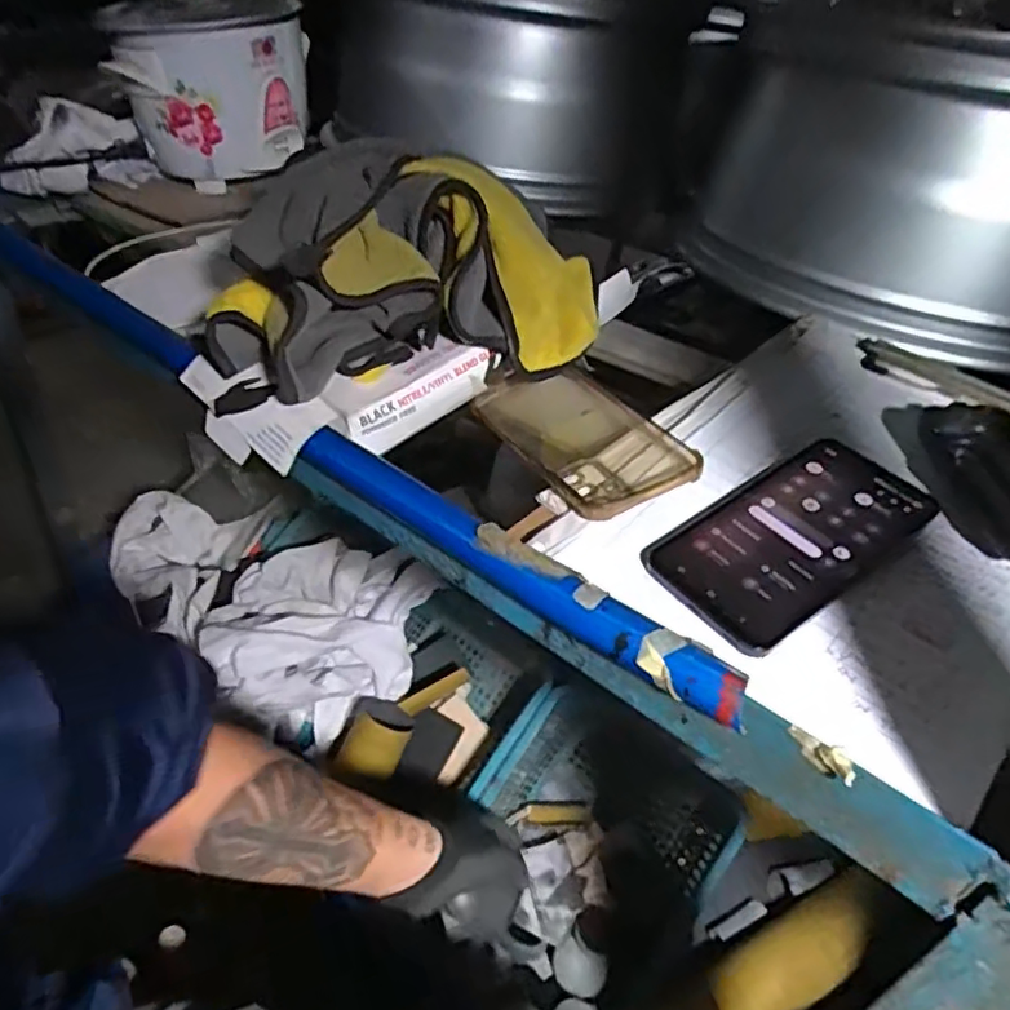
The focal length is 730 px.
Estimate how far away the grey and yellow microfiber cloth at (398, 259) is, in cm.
49.6
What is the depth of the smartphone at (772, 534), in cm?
40.6
